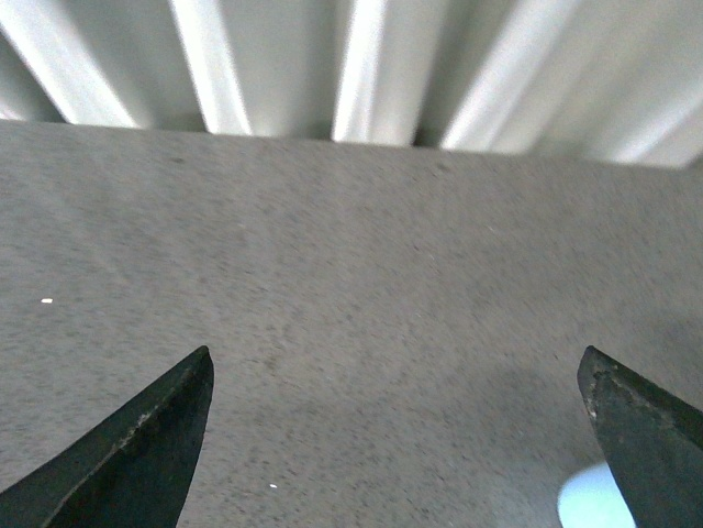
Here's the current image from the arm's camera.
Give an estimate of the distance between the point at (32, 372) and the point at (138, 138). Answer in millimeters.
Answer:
roughly 256 mm
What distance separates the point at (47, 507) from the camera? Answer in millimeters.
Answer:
roughly 57 mm
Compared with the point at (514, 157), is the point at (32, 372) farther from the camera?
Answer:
no
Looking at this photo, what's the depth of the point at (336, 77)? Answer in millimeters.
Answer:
roughly 431 mm
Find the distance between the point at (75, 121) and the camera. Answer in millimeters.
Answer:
roughly 475 mm
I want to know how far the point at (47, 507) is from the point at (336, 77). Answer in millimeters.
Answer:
roughly 435 mm
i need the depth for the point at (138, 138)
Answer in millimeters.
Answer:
roughly 468 mm
